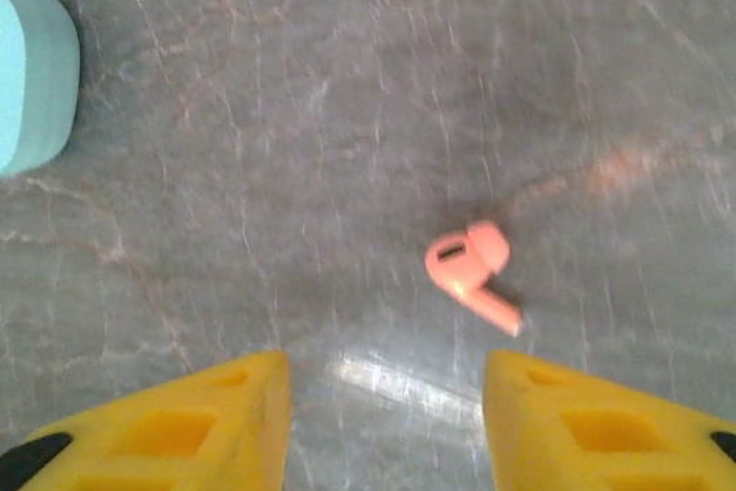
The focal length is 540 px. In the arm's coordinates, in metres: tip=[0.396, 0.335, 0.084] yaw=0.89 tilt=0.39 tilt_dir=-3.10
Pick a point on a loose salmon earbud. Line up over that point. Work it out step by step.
Loose salmon earbud: at (473, 267)
Where the gripper would land: (436, 278)
Gap right in the picture ≈ 0.010 m
Gap up in the picture ≈ 0.003 m
Picture right, in the arm's axes = (cos(yaw), sin(yaw)) = (cos(0.89), sin(0.89)) = (0.629, 0.777)
Picture up, in the arm's axes = (-sin(yaw), cos(yaw)) = (-0.777, 0.629)
Move = gap right × picture right + gap up × picture up = 0.010 × (0.629, 0.777) + 0.003 × (-0.777, 0.629) = (0.004, 0.010) m
Goal = tip + move = (0.396, 0.335) + (0.004, 0.010) = (0.400, 0.345) m
Distance to move = √(0.004² + 0.010²) = 0.011 m
Lined up already (within 0.02 m)? 0.011 < 0.02, so yes
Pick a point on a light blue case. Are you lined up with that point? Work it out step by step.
Light blue case: at (2, 76)
Where the gripper would land: (436, 278)
Gap right in the picture ≈ -0.119 m
Gap up in the picture ≈ 0.052 m
Picture right, in the arm's axes = (cos(yaw), sin(yaw)) = (cos(0.89), sin(0.89)) = (0.629, 0.777)
Picture up, in the arm's axes = (-sin(yaw), cos(yaw)) = (-0.777, 0.629)
Move = gap right × picture right + gap up × picture up = -0.119 × (0.629, 0.777) + 0.052 × (-0.777, 0.629) = (-0.115, -0.060) m
Goal = tip + move = (0.396, 0.335) + (-0.115, -0.060) = (0.281, 0.275) m
Distance to move = √((-0.115)² + (-0.060)²) = 0.130 m
Lined up (within 0.02 m)? 0.130 ≥ 0.02, so no
